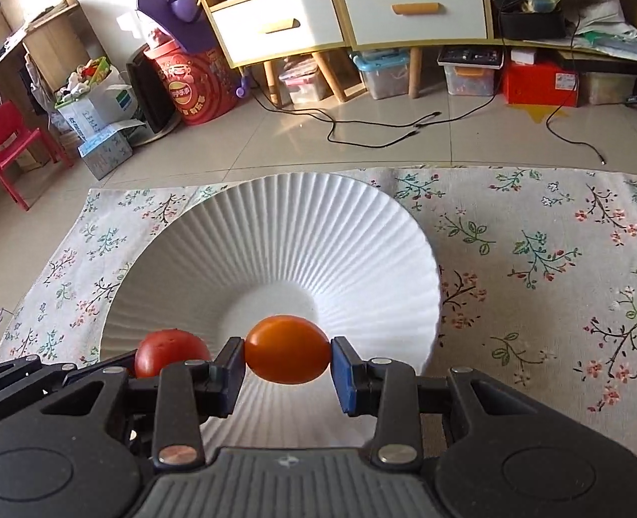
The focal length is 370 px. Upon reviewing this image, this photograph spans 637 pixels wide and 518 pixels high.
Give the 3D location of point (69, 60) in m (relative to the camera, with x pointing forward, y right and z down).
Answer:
(1.242, -1.118, -0.922)

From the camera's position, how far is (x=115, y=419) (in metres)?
0.066

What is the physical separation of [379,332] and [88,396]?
0.144 m

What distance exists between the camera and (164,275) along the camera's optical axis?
249mm

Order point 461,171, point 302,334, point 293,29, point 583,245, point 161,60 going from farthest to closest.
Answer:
point 161,60 → point 293,29 → point 461,171 → point 583,245 → point 302,334

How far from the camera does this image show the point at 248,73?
1.112m

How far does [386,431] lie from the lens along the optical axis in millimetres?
65

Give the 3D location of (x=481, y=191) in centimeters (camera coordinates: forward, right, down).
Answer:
(25.8, 12.4, -5.0)

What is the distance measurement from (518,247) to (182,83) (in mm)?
1248

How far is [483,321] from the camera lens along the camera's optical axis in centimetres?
20.0

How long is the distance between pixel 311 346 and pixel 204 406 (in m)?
0.050

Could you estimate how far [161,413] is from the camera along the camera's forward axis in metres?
0.067

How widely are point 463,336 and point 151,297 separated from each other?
20.4 cm

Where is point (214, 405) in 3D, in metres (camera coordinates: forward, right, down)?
(0.092, -0.027, 0.040)

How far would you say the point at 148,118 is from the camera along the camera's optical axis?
1.186 metres

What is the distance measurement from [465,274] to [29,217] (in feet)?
5.709

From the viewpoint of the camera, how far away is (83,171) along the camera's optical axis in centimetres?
137.7

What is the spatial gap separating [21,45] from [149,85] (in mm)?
793

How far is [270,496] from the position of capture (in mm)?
46

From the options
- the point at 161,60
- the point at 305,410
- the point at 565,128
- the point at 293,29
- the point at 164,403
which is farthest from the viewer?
the point at 161,60

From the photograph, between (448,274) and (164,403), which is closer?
(164,403)

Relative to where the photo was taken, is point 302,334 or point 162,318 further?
point 162,318
